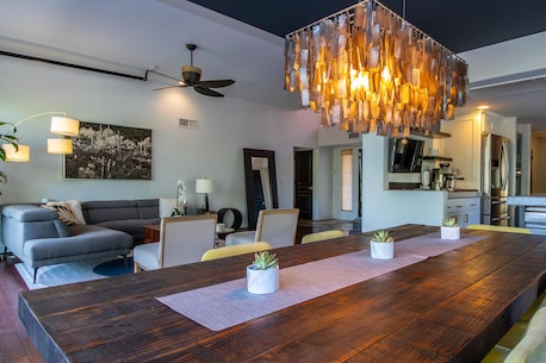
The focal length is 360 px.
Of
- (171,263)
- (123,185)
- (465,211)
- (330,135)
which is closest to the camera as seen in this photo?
(171,263)

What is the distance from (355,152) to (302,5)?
646 centimetres

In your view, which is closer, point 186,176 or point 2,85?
point 2,85

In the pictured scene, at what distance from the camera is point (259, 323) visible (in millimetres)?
994

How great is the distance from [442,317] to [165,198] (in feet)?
20.7

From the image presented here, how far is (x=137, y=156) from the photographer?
6599mm

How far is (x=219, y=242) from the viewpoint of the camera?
530 cm

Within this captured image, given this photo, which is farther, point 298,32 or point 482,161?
point 482,161

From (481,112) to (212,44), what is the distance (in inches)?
172

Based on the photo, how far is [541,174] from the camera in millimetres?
9480

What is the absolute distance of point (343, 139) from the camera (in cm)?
886

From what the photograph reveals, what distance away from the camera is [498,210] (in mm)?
6063

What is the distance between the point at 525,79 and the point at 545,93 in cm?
105

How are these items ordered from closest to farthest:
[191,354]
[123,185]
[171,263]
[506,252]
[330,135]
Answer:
1. [191,354]
2. [506,252]
3. [171,263]
4. [123,185]
5. [330,135]

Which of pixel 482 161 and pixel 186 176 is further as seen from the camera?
pixel 186 176

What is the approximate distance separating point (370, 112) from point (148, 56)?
14.7 feet

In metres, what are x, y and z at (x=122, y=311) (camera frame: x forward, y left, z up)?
(1.11, 0.45, -0.39)

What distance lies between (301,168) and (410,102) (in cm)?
803

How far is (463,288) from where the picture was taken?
127cm

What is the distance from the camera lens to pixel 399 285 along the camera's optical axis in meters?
1.33

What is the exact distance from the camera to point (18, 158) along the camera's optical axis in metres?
4.98

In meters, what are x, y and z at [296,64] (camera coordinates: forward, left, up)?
(2.13, -0.14, 0.67)

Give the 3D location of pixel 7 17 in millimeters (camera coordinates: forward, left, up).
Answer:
(4532, 2996, 1856)
